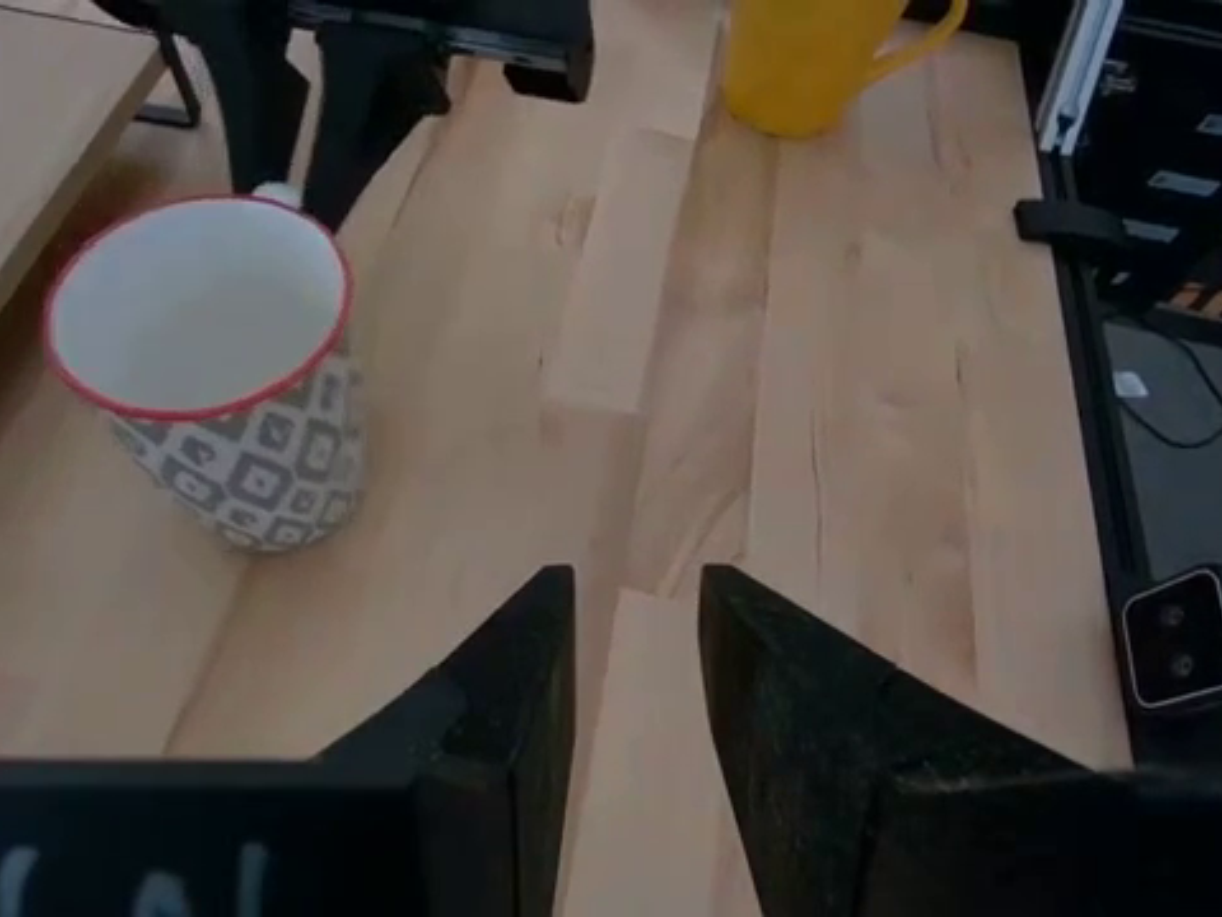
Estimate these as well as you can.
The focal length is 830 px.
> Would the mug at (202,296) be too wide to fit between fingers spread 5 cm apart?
yes
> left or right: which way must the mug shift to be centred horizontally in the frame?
right
